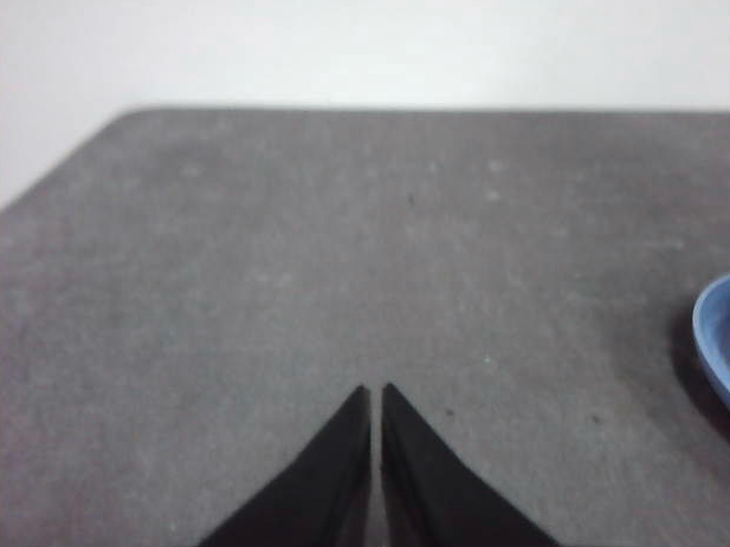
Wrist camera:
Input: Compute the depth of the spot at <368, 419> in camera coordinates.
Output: Approx. 0.107 meters.
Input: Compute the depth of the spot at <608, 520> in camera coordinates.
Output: Approx. 0.223 meters.
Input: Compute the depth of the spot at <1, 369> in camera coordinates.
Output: Approx. 0.295 meters.
